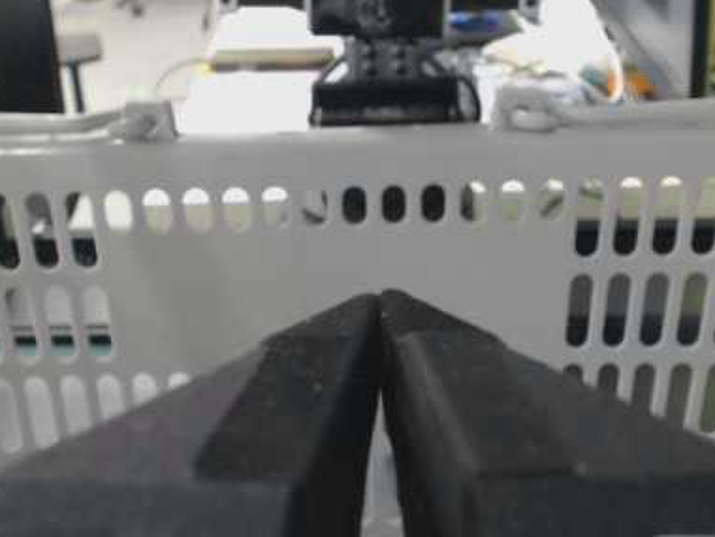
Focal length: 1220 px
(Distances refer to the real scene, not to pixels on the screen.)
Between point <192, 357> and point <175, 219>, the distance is 0.058 m.
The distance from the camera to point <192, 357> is 0.469 m.
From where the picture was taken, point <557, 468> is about 0.089 m away.
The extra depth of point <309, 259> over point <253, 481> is 0.366 m.
